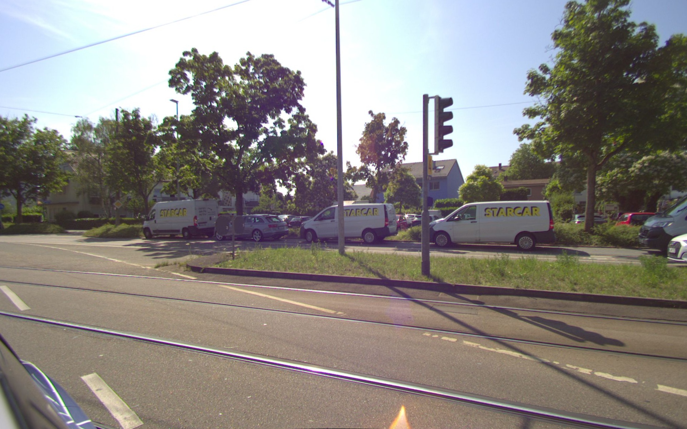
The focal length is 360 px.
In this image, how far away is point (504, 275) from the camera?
699 cm

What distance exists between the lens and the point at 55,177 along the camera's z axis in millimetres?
37641

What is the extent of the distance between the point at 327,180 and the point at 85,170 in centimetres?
2764

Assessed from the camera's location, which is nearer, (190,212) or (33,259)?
(33,259)

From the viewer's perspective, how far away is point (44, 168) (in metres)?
40.5

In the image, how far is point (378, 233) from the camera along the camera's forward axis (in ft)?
55.4

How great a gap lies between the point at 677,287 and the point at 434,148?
445cm

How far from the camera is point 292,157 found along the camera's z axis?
23.9 metres

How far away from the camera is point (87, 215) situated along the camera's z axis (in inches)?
1741

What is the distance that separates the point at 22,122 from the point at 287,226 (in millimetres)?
36538

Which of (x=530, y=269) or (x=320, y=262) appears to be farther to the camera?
(x=320, y=262)

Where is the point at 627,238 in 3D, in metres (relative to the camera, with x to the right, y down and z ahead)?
(11.41, 0.98, 14.10)

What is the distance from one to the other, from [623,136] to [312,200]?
3537cm

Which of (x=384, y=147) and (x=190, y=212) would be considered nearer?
(x=384, y=147)

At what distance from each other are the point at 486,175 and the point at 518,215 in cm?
2811

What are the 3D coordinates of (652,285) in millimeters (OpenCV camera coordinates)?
(5146, 1158, 5848)

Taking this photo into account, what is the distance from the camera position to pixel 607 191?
1169 inches

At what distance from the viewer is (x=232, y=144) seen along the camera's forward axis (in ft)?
84.2

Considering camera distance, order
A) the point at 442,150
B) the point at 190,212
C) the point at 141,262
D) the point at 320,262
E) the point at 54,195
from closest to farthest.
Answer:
1. the point at 442,150
2. the point at 320,262
3. the point at 141,262
4. the point at 190,212
5. the point at 54,195

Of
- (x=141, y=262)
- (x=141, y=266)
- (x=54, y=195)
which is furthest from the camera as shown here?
(x=54, y=195)

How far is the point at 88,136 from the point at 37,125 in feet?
16.2

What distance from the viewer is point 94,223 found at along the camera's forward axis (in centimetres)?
4135

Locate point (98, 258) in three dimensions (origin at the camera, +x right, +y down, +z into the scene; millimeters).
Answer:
(-8613, 1586, 12829)
